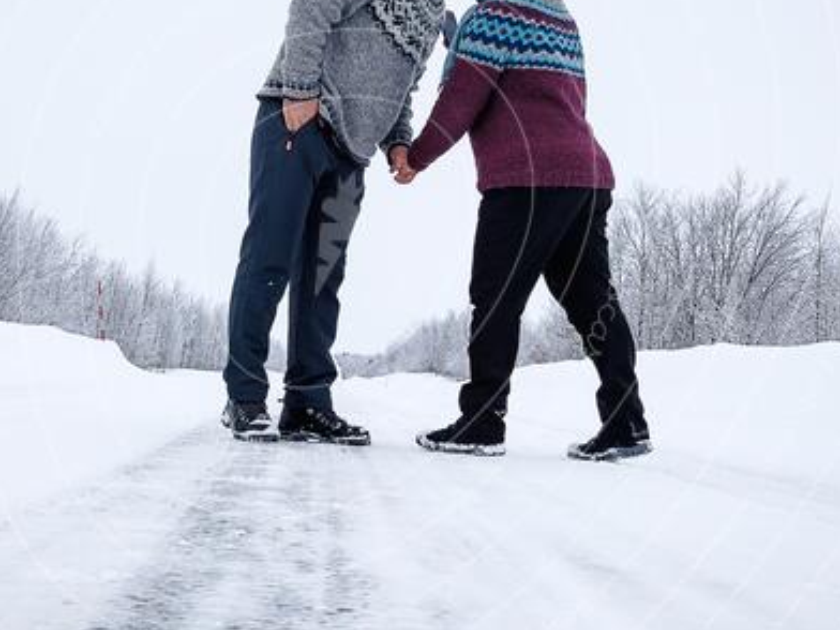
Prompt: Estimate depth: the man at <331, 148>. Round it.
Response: approx. 3.7 metres

